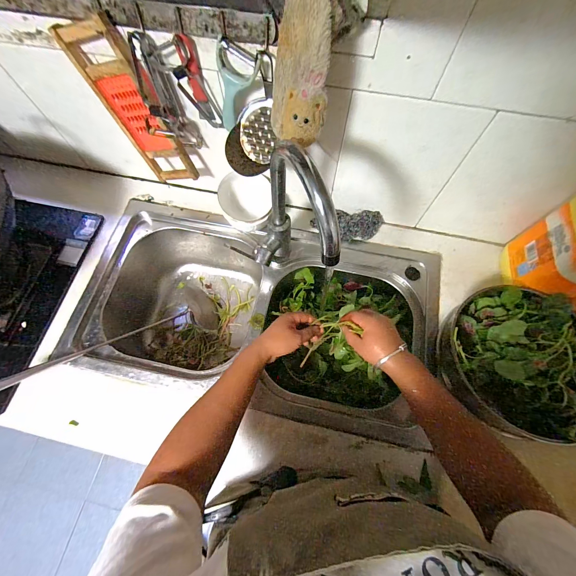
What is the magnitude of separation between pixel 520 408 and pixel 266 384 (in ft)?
1.33

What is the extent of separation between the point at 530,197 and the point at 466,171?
0.13 m

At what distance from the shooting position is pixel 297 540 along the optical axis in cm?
20.7

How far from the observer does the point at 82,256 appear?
2.035ft

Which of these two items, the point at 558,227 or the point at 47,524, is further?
the point at 47,524

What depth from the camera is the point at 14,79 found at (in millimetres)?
500

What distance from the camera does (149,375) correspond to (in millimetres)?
542

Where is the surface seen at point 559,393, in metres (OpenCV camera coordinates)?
(0.402, 0.157, 0.425)

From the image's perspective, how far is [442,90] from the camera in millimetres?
381

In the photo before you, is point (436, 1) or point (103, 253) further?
point (103, 253)

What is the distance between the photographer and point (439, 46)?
1.111ft

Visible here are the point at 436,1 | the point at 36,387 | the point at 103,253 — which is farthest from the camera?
the point at 103,253

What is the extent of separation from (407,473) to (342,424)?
0.12 metres

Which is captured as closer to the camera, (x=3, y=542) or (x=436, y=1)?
(x=436, y=1)

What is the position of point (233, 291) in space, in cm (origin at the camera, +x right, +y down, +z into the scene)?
(-15.1, 0.9, 79.6)

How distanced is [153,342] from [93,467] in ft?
2.80

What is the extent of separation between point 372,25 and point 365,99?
0.09 metres

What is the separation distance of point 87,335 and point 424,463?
0.67 metres

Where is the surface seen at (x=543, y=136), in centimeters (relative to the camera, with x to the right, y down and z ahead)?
(36.4, -21.5, 40.8)

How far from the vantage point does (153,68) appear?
0.41m

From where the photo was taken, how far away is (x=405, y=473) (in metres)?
0.47

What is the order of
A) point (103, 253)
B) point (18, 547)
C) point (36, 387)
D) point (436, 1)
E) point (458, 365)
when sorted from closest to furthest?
1. point (436, 1)
2. point (458, 365)
3. point (36, 387)
4. point (103, 253)
5. point (18, 547)

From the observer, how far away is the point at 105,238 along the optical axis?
25.27 inches
